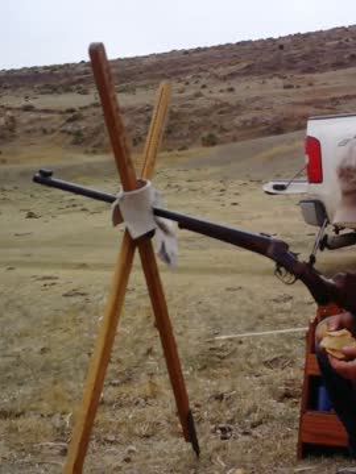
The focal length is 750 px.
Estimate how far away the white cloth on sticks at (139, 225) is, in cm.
296.5
